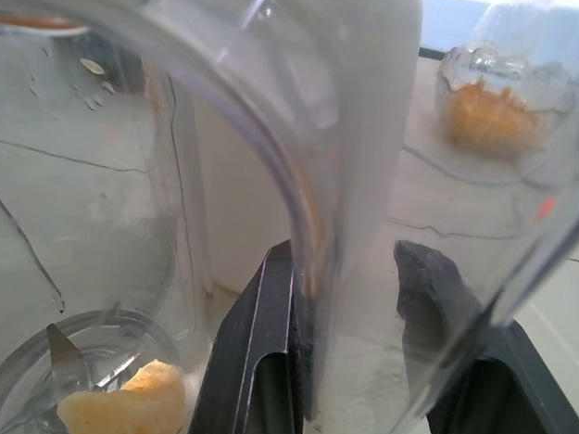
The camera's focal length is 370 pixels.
> Estimate the camera's range to the orange segment at x=125, y=407. (Unit: mm)
105
> What's the straight distance from the point at x=510, y=345 over to the orange segment at x=125, y=407? (Unit: mm)
102
> How far back from the lens is the point at x=458, y=414? (Unit: mm)
67
> which is nearer, the point at x=130, y=413 or the point at x=217, y=345
point at x=217, y=345
